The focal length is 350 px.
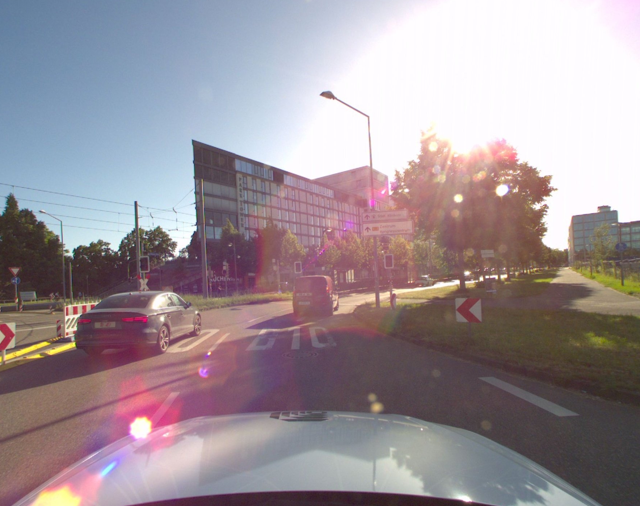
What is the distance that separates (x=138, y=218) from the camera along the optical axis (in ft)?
92.3

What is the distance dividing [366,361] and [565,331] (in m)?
5.31

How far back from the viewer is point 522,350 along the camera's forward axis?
641 cm

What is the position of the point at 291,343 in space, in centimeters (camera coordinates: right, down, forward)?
(-74, 223, 857)

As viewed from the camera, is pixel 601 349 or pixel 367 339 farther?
pixel 367 339

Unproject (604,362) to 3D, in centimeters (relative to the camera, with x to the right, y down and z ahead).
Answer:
(415, 159, 538)

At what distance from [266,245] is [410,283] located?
25.0m

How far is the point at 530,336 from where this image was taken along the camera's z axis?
7808 mm

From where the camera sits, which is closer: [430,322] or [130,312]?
[130,312]

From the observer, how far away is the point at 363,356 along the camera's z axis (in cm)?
692

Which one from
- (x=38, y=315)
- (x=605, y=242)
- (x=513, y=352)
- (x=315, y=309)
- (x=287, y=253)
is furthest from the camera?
(x=605, y=242)

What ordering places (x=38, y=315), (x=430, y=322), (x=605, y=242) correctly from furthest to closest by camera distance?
(x=605, y=242)
(x=38, y=315)
(x=430, y=322)

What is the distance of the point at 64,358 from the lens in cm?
730

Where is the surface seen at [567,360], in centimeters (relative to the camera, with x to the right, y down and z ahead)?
(383, 167, 568)

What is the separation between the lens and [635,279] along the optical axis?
1173 inches

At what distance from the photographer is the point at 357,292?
115 feet

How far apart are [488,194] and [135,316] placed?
22479 mm

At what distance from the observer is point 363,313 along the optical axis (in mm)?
14280

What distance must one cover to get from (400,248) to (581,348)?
44270 millimetres

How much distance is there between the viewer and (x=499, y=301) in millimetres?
19221

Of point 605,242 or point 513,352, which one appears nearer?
point 513,352

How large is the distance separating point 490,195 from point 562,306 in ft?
32.4

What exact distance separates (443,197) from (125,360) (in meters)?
21.5
